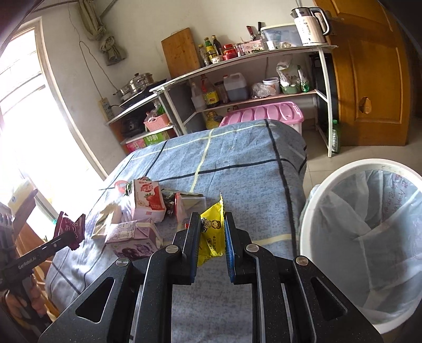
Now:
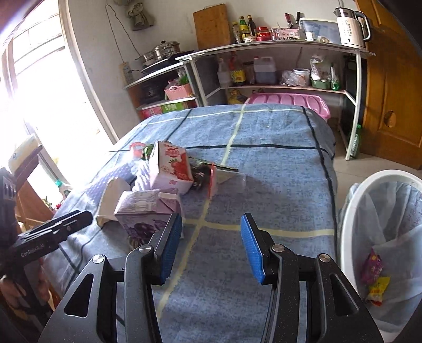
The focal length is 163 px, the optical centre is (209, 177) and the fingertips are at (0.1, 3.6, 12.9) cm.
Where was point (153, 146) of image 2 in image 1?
[131, 183]
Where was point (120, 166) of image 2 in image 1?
[108, 203]
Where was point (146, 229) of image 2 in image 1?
[131, 253]
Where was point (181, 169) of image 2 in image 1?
[155, 201]
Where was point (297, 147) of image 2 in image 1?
[257, 163]
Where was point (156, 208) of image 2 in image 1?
[134, 235]
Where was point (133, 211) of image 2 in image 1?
[118, 239]
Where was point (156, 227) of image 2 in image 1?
[138, 250]
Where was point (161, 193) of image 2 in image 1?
[137, 223]
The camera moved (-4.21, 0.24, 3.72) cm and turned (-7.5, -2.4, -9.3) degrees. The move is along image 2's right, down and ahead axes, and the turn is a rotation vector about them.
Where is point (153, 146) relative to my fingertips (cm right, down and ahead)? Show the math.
In image 1: (131, 183)
Lens distortion: too large to triangulate
Estimated depth ≈ 30.8 cm
Right of the camera ≈ -11.3 cm
Down from the camera ≈ -6.3 cm
Offset = (right, down, depth) − fingertips = (-11.3, -6.3, 30.8) − (0.1, 3.6, 12.9) = (-11.4, -9.9, 17.9) cm
Between the fingers? no
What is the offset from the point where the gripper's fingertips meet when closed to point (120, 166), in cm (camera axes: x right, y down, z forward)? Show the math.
In image 1: (108, 203)
Lens distortion: too large to triangulate
Estimated depth ≈ 28.3 cm
Right of the camera ≈ -17.6 cm
Down from the camera ≈ -2.2 cm
Offset = (right, down, depth) − fingertips = (-17.6, -2.2, 28.3) − (0.1, 3.6, 12.9) = (-17.7, -5.8, 15.4) cm
Between the fingers? no
